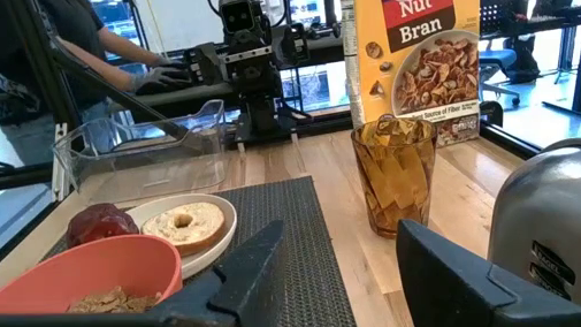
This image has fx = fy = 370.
Identify the one closer to the camera: the surface at 533,8 or the surface at 150,39. the surface at 533,8
How far is the surface at 533,8 from the surface at 115,244 in centimetres? 317.6 cm
Please compare the surface at 487,194 and the surface at 297,189 and say which is nearer to the camera. the surface at 487,194
Compute the depth of the surface at 115,244 in camera coordinates. (Unit: centimetres) 35.2 cm
Find the depth of the surface at 578,82. (Unit: centimetres) 313.0 cm
What distance separates the surface at 343,138 from the camera in centimetres? 73.0 cm
